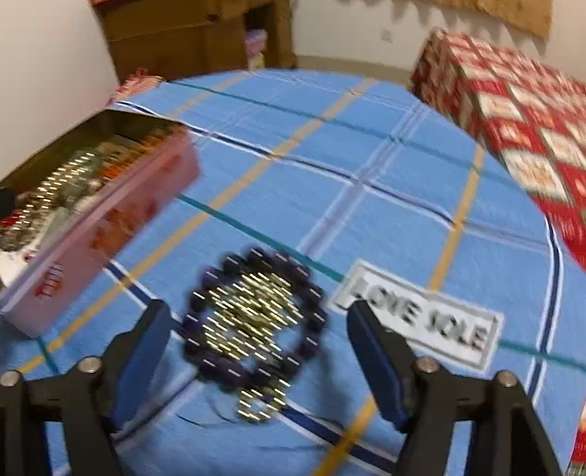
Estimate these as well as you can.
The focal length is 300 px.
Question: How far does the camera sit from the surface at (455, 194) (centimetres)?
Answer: 20.7 centimetres.

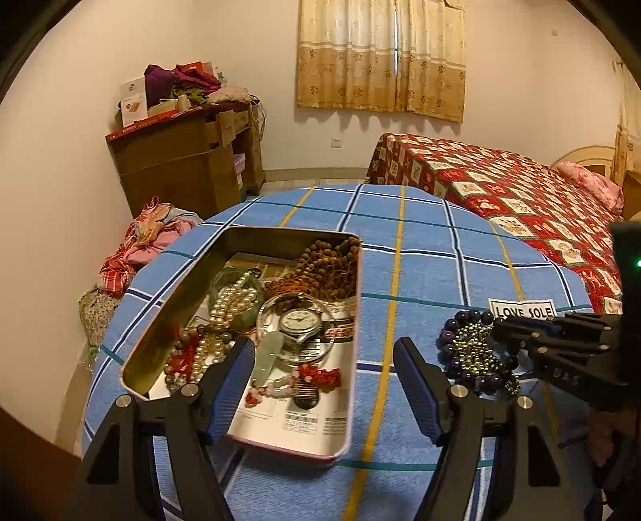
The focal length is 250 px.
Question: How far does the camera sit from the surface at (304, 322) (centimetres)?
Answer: 19.2 centimetres.

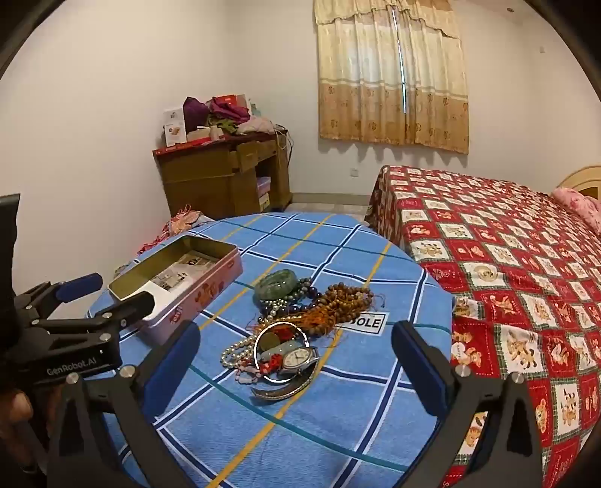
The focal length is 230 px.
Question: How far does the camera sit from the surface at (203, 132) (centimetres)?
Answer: 125.7 centimetres.

